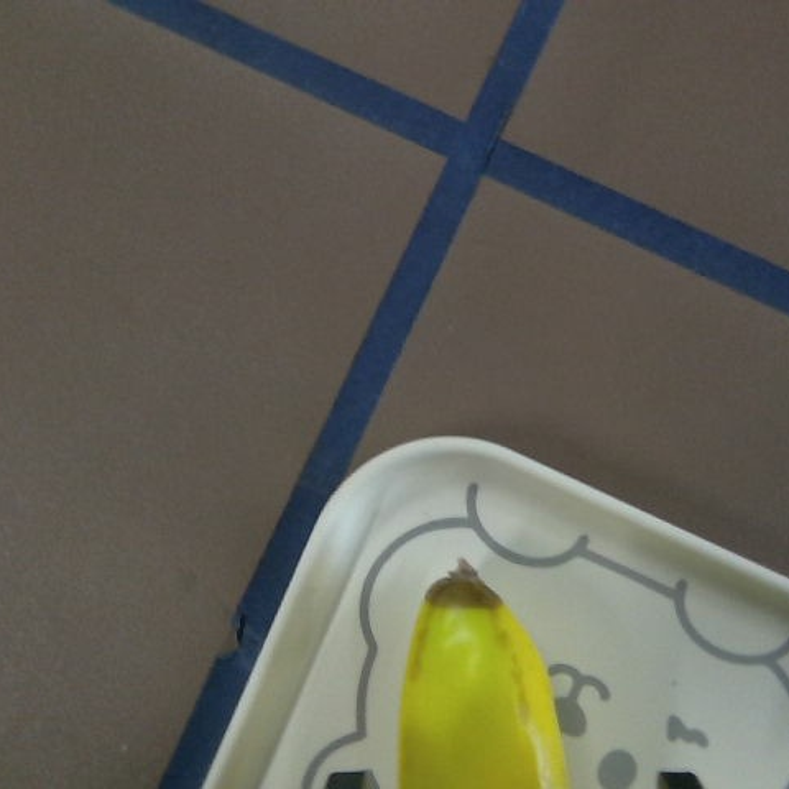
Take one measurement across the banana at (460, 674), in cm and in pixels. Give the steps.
Real size ≈ 2.9 cm
Opposite edges: (406, 674), (546, 674)
Apparent size = 546 - 406 = 140 px
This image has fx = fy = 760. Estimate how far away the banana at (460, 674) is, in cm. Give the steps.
Distance = focal length · real size / apparent size = 760 · 2.9 / 140 = 15.7 cm
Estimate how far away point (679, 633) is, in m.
0.182
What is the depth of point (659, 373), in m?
0.186
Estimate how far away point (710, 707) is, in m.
0.182
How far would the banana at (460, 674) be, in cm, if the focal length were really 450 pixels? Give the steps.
Distance = focal length · real size / apparent size = 450 · 2.9 / 140 = 9.3 cm
